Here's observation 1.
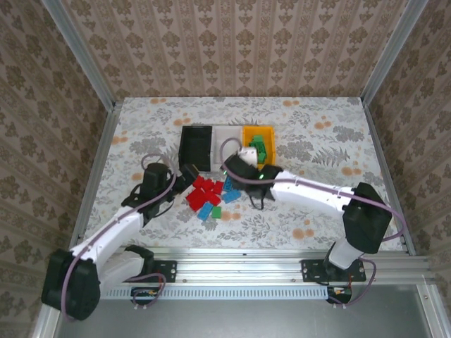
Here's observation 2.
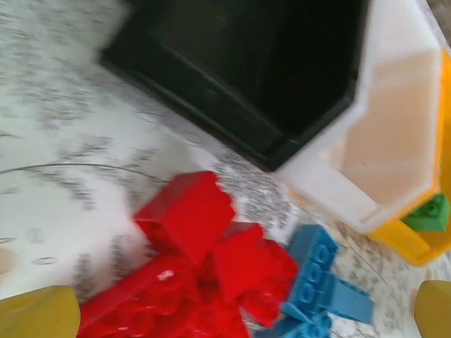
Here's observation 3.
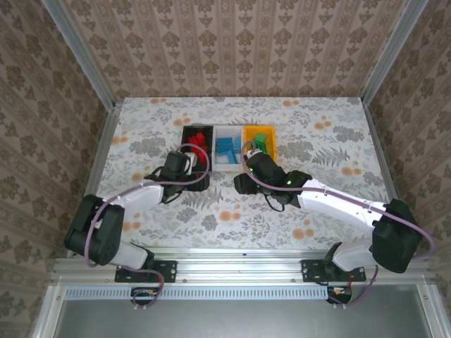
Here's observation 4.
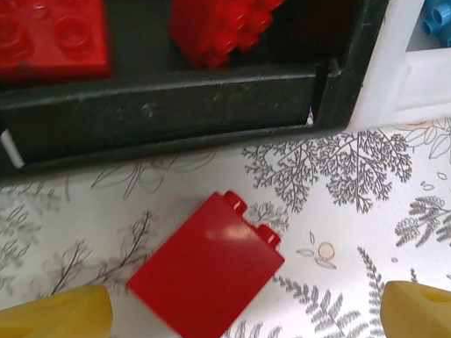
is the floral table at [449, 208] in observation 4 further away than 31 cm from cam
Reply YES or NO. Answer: NO
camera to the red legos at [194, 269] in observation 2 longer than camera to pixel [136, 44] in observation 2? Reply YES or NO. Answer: YES
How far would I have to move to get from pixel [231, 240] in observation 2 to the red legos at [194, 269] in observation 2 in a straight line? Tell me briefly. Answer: Around 2.5 cm.
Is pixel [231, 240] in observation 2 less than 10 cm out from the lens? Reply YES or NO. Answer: NO
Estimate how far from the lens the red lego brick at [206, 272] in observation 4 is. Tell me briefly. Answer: Estimated at 10.2 cm.
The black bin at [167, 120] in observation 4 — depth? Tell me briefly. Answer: Estimated at 10.1 cm.
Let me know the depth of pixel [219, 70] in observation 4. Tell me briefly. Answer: About 10.0 cm.
